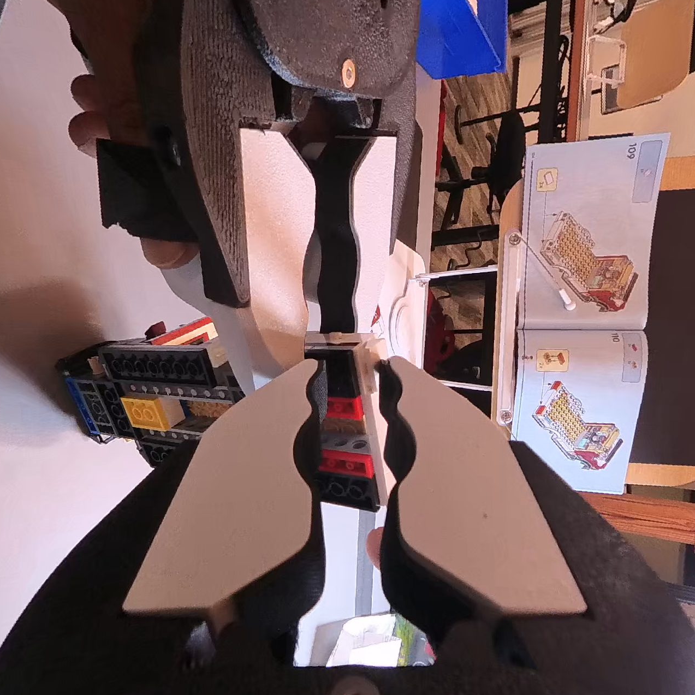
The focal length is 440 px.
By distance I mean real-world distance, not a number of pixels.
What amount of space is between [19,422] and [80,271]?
8.4 cm

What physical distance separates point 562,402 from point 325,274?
15.70 inches

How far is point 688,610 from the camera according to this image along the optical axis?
3.82m

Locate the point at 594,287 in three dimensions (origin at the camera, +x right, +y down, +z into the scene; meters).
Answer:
(0.261, -0.058, 0.467)

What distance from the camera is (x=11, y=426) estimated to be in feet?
0.69

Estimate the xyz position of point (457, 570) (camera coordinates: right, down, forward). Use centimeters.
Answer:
(1.7, 3.5, 6.4)

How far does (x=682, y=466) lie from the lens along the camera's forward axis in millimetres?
459

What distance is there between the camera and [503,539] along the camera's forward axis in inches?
2.74

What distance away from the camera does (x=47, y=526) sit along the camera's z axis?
22.2cm

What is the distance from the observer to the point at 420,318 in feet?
2.20

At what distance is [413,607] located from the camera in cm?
6.9

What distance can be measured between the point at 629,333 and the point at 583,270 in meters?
0.08

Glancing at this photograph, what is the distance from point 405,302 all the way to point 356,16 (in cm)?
49.3

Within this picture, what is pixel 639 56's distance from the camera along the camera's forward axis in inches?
70.43

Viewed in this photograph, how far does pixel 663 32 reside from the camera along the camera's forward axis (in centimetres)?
172.7

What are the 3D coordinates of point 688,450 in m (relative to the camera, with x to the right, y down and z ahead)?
(0.368, 0.113, 0.455)
